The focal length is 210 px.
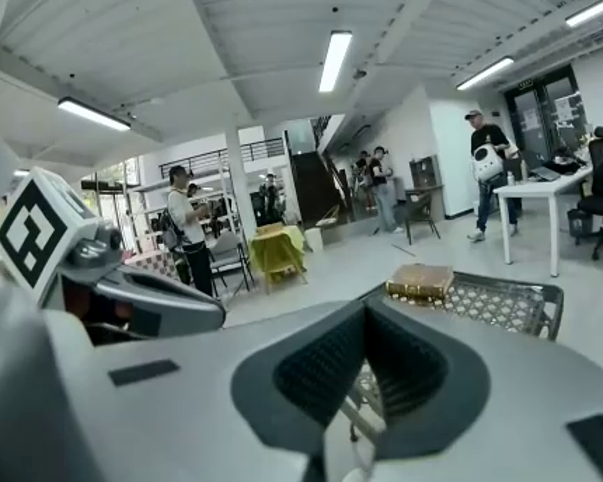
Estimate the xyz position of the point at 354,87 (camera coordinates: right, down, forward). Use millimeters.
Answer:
(808, -2713, 3063)

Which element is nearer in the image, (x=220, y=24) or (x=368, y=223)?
(x=220, y=24)

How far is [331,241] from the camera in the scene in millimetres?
4242

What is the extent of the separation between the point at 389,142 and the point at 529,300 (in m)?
5.179

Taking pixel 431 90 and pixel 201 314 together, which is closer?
pixel 201 314

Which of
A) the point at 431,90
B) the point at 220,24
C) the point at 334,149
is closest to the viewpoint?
the point at 220,24

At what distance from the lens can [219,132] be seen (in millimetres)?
3917

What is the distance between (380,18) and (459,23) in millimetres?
1112

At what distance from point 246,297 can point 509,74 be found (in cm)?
636.4

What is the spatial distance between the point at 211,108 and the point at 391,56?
3100 mm

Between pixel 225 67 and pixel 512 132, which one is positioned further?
pixel 512 132

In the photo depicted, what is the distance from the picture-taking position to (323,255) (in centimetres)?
360.6

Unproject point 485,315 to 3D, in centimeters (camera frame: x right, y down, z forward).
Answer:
(48.9, 24.2, 45.0)

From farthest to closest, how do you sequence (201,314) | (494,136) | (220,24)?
(494,136), (220,24), (201,314)

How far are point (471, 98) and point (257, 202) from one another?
5448 mm

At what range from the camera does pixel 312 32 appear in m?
1.705

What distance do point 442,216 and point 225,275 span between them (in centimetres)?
416.9

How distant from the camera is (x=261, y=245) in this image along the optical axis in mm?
2625

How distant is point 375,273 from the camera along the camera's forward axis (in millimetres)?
2413

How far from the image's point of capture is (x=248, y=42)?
1.782m

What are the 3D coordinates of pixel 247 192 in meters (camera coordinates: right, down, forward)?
(-1.026, -0.867, 3.980)

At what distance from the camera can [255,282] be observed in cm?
323.0

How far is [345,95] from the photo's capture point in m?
3.455
